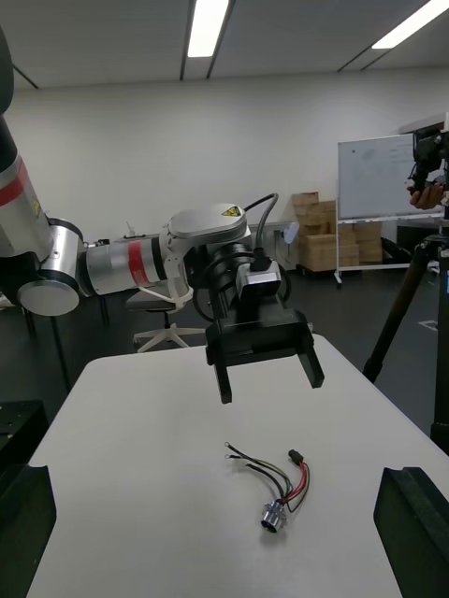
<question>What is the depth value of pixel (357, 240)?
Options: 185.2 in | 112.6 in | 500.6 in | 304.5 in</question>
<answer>185.2 in</answer>
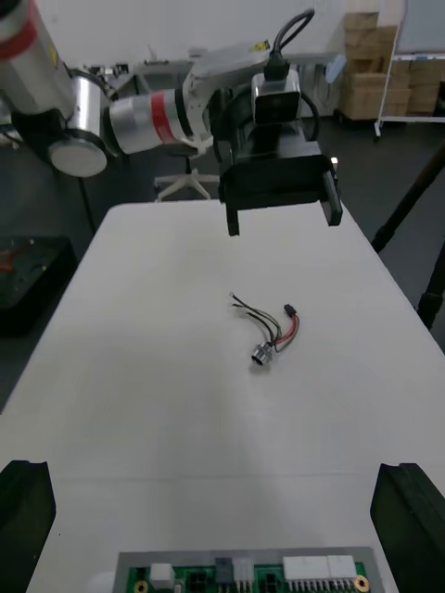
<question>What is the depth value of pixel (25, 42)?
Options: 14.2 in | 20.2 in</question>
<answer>14.2 in</answer>
